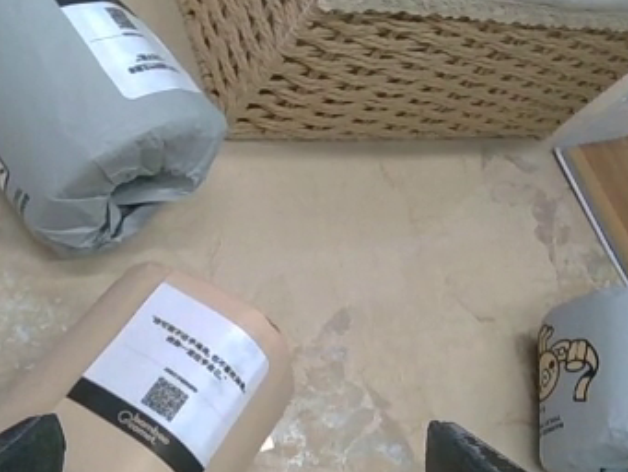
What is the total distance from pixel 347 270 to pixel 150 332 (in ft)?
0.737

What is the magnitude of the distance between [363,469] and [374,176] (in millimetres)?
225

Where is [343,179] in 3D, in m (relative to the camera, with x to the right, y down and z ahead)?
(0.021, -0.040, 0.534)

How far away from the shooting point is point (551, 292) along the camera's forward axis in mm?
594

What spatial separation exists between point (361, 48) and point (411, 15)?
0.113 feet

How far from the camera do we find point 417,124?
568 millimetres

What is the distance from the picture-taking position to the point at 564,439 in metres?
0.462

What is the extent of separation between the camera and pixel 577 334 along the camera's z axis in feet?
1.605

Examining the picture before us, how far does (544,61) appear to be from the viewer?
54.9cm

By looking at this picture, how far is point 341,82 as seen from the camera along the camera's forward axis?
47.5 cm

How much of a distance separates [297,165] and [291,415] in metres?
0.184

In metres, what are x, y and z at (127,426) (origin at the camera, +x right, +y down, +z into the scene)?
(-0.070, 0.072, 0.262)

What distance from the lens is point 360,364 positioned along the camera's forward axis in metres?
0.464

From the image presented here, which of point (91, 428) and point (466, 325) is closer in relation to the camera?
point (91, 428)

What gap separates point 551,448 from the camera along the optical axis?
47.1 centimetres

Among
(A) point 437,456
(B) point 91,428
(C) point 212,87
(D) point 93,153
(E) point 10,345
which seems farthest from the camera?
(C) point 212,87

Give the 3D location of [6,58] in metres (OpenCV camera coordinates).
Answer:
(-0.143, -0.082, 0.337)

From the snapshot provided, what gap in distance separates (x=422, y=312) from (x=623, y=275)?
9.56 inches

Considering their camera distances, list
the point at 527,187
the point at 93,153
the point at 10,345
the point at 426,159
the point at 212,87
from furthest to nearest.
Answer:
the point at 527,187 → the point at 426,159 → the point at 212,87 → the point at 10,345 → the point at 93,153

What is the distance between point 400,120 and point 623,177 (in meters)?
0.274

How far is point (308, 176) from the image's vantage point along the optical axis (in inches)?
20.42

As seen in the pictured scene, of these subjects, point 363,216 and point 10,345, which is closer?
point 10,345
